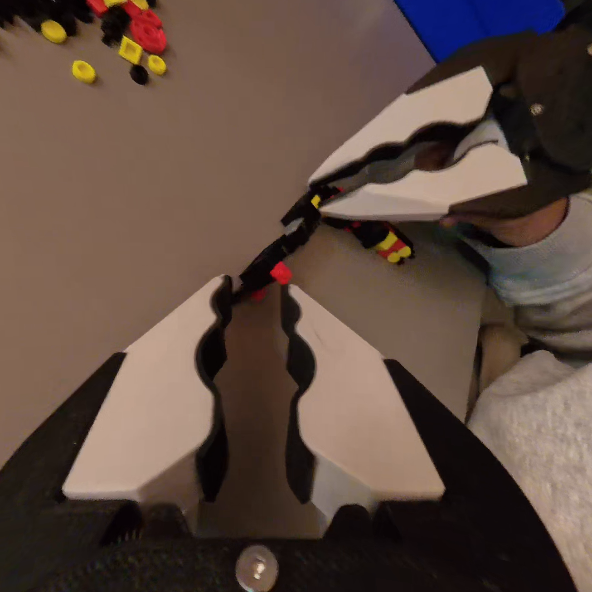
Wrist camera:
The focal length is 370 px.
Q: What's the distance from my viewpoint to the grey sleeve at column 558, row 275? Answer in a sentence.
A: Seen from the camera, the grey sleeve at column 558, row 275 lies at a depth of 322 millimeters.
Q: what is distance of the grey table at column 17, row 261 to the camera
Answer in a sentence.
A: The camera depth at the grey table at column 17, row 261 is 109 millimeters.
Q: what depth is pixel column 481, row 427 at
Answer in a sentence.
A: From the look of it, pixel column 481, row 427 is 248 millimeters from the camera.
Q: More than 50 millimeters between the camera and pixel column 324, row 401? Yes or no?
A: Yes.
Q: Find the depth of pixel column 379, row 65. Answer in a sentence.
A: Pixel column 379, row 65 lies at roughly 338 millimeters from the camera.
